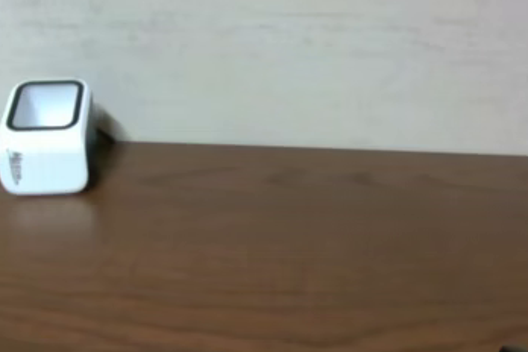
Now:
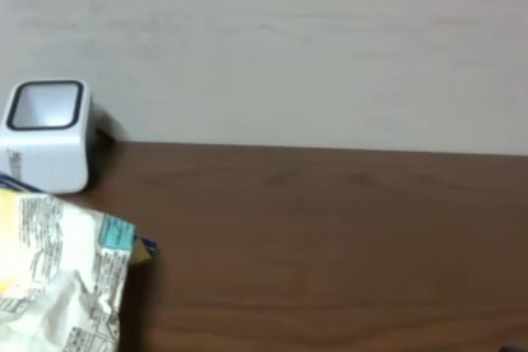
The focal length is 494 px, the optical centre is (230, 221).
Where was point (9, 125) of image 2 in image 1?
[9, 125]
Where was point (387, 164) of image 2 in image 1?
[387, 164]
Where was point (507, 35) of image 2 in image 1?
[507, 35]
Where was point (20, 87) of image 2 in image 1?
[20, 86]
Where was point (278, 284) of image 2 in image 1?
[278, 284]
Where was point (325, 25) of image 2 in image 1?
[325, 24]
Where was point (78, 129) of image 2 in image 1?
[78, 129]
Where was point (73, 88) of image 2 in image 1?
[73, 88]
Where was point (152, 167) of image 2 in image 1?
[152, 167]
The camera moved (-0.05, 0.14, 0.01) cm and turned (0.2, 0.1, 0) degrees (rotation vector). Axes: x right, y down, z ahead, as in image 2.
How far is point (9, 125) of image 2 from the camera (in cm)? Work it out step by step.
Match in image 1: (9, 125)
Lens distortion: small
With the camera's turn undone = (9, 125) rotated by (-0.2, -0.1, 0) degrees = (8, 127)
Shift in y = 127 - 125 = 2 px, too small to triangulate
Depth ≈ 48.8 cm
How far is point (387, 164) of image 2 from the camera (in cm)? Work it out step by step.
Match in image 1: (387, 164)
Lens distortion: small
With the camera's turn undone = (387, 164) rotated by (-0.2, -0.1, 0) degrees = (386, 166)
Shift in y = 166 - 164 = 2 px, too small to triangulate
Depth ≈ 56.6 cm
